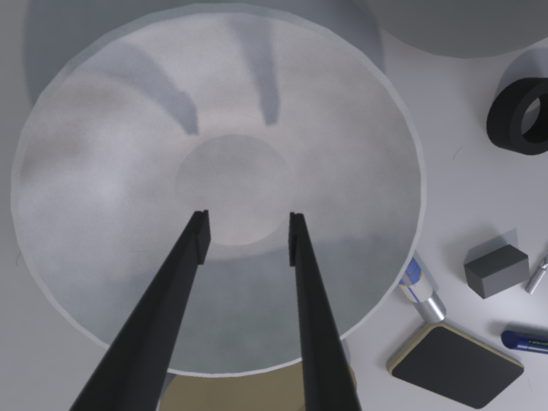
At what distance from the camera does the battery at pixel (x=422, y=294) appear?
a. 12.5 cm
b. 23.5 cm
b
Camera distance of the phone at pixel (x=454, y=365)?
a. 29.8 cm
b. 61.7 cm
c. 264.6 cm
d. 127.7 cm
a
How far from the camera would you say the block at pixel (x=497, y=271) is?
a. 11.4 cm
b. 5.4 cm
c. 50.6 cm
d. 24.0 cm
d
